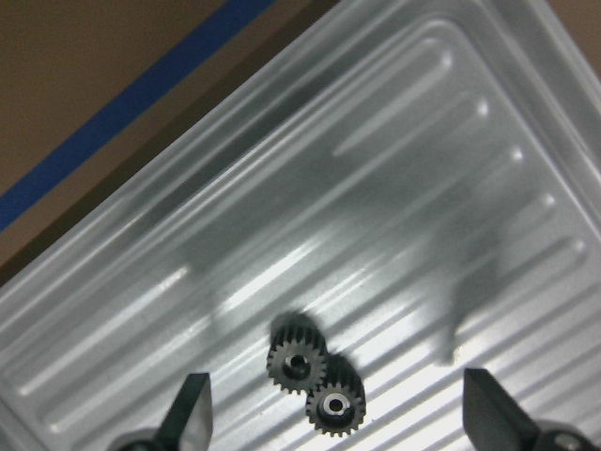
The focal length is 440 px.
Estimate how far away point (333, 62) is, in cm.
14.4
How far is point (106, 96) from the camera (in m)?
0.152
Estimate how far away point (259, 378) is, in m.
0.167
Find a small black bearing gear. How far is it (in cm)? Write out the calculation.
Position in the image: (336, 409)
Edge pixels: (322, 430), (356, 372)
Size in pixels = sqrt((356 - 322)^2 + (430 - 372)^2) = 67 px
True size ≈ 2.3 cm
Depth = focal length * true size / size in pixels = 440 * 2.3 / 67 = 15.1 cm
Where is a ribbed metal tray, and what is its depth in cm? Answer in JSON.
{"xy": [392, 185], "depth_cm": 15.1}
